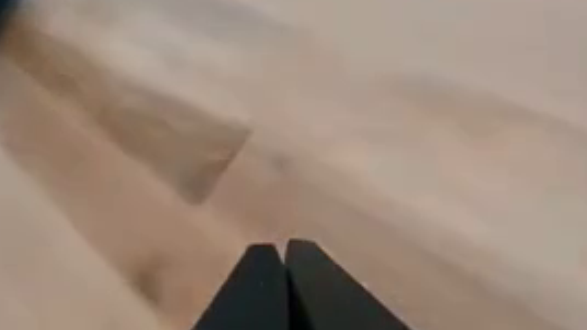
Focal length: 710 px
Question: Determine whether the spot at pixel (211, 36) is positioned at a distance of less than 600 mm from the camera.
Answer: yes

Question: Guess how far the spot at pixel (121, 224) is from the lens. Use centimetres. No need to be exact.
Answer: 32 cm

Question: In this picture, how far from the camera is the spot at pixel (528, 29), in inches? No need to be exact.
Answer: 10 in

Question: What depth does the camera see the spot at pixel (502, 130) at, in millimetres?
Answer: 237 mm

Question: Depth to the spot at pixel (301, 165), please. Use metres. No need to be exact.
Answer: 0.28 m

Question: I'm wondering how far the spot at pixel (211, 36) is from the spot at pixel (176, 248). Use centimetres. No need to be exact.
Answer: 11 cm

